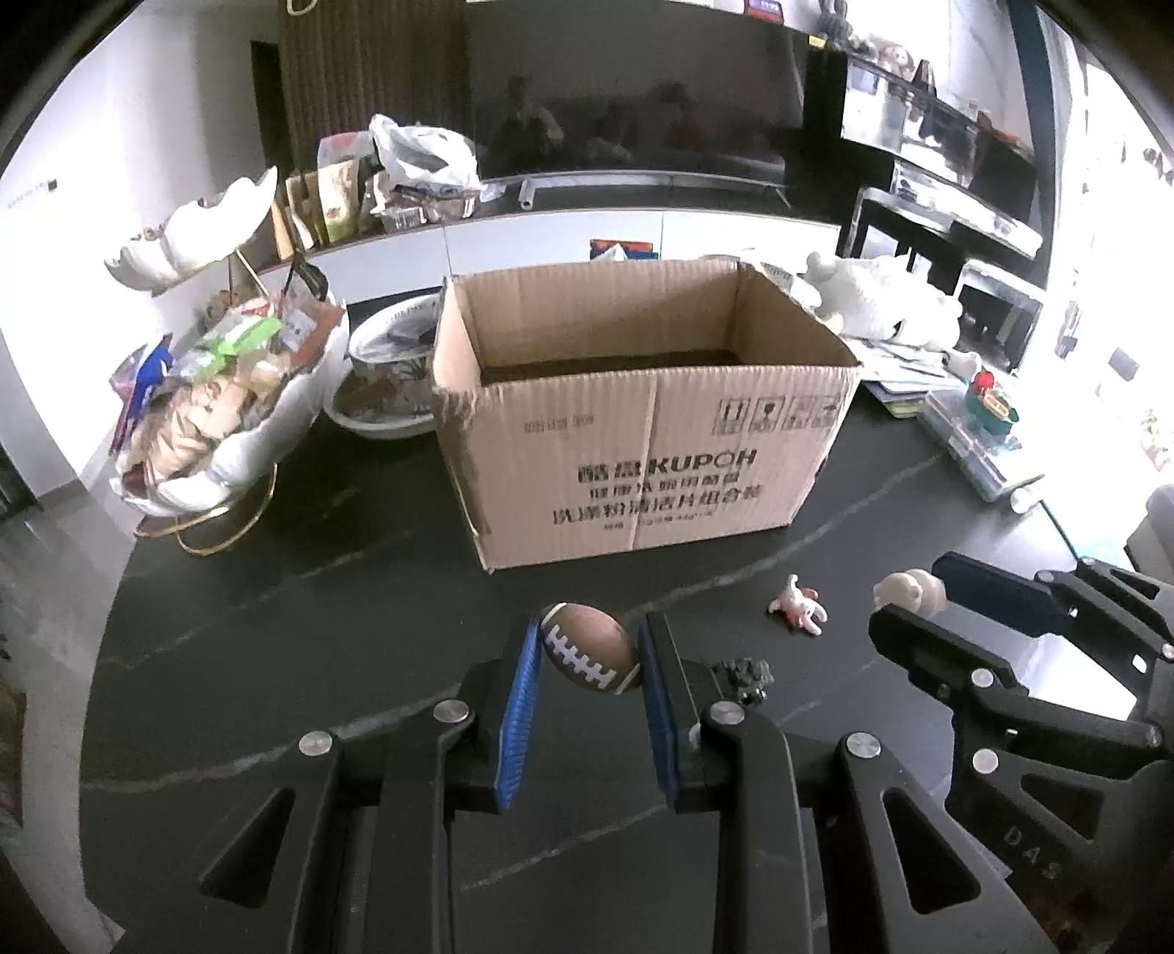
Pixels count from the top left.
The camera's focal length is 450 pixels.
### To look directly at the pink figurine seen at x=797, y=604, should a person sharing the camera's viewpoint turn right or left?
right

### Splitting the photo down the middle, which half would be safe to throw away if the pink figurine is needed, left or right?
left

